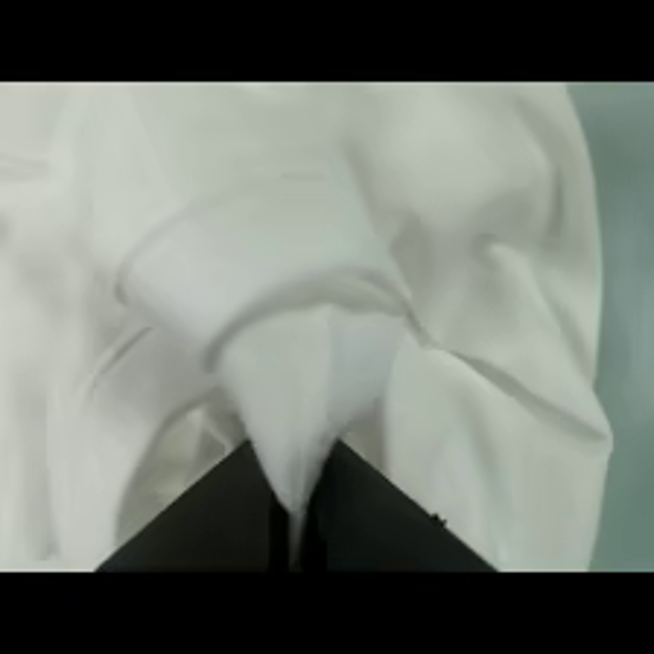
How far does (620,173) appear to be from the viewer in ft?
0.645

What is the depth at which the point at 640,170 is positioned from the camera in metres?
0.196

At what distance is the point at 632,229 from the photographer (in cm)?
19.8

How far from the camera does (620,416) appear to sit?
7.97 inches

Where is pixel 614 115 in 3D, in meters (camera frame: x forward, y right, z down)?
(0.195, 0.086, -0.062)

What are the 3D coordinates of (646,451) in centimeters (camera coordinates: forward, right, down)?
(20.3, 9.9, 3.3)

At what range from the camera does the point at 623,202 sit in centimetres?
19.7

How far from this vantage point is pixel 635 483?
204 millimetres

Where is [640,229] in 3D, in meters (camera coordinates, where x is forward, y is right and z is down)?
(0.198, 0.095, -0.031)

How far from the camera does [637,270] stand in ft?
0.651

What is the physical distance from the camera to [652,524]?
0.668 feet

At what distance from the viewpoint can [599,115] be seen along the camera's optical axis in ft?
0.641
